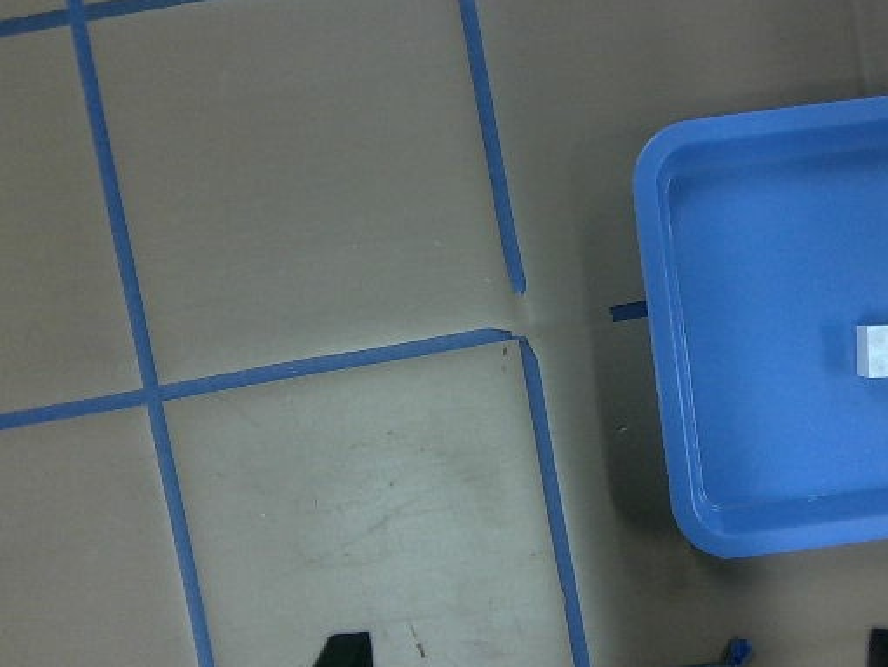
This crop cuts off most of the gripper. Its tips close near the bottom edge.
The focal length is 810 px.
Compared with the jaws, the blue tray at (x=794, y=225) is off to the right.
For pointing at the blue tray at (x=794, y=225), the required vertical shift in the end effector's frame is up.
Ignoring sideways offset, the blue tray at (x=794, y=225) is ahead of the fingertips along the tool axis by 36.5 cm.
